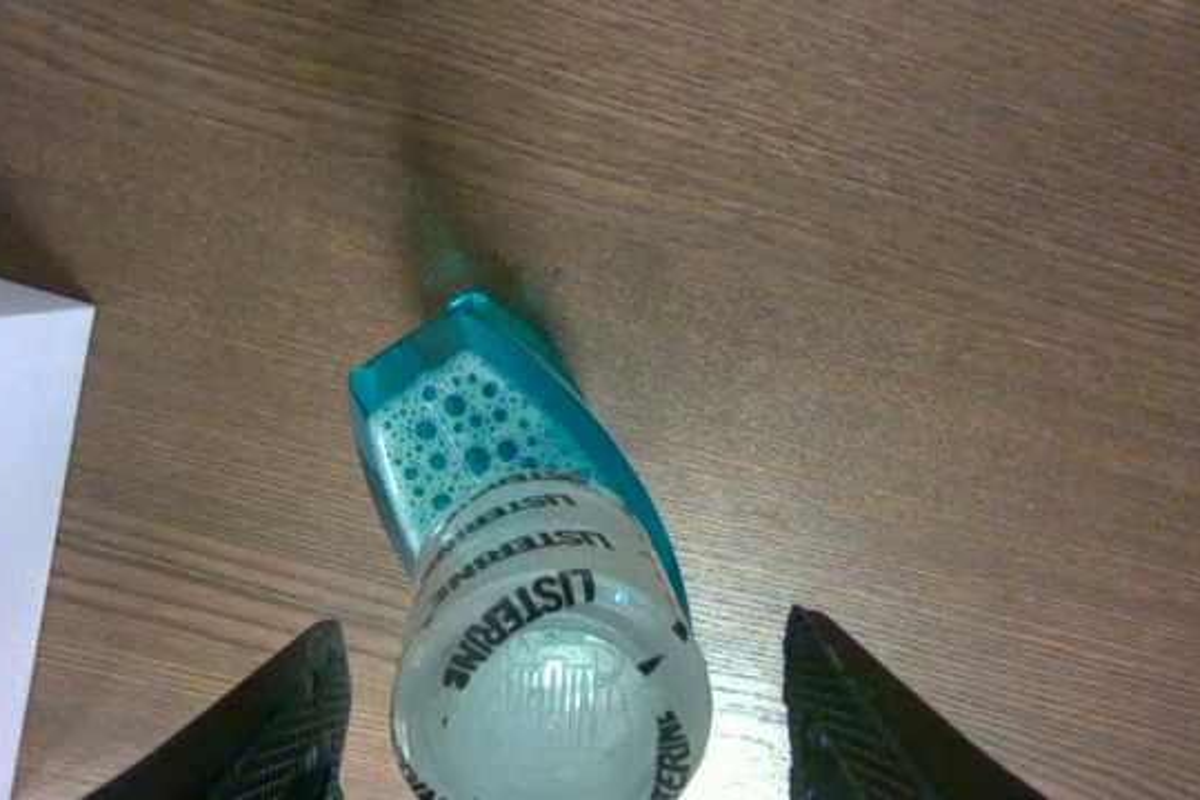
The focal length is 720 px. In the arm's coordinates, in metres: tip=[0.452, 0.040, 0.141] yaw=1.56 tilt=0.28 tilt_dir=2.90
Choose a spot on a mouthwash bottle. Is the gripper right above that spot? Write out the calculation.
Mouthwash bottle: pixel (498, 481)
Going straight down, the gripper lands at: (536, 662)
Offset right in the picture ≈ -0.004 m
Offset up in the picture ≈ 0.025 m
Picture right, in the arm's axes = (cos(yaw), sin(yaw)) = (cos(1.56), sin(1.56)) = (0.011, 1.000)
Picture up, in the arm's axes = (-sin(yaw), cos(yaw)) = (-1.000, 0.011)
Move = offset right · picture right + offset up · picture up = -0.004 · (0.011, 1.000) + 0.025 · (-1.000, 0.011) = (-0.025, -0.004) m
Target = tip + move = (0.452, 0.040) + (-0.025, -0.004) = (0.427, 0.036) m
Length of the move = √((-0.025)² + (-0.004)²) = 0.025 m
Lined up (within 0.02 m)? 0.025 ≥ 0.02, so no
